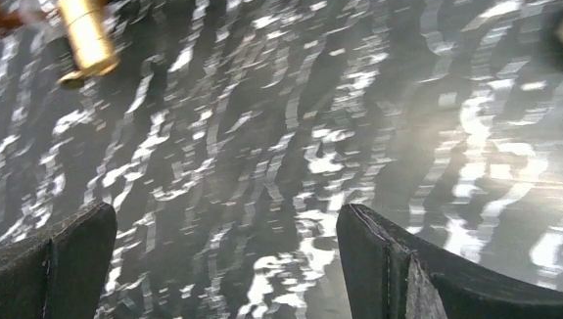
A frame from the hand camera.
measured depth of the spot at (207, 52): 44cm
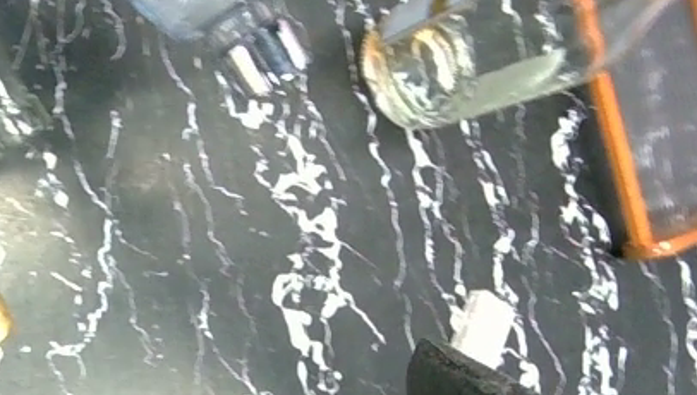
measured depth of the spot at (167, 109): 43cm
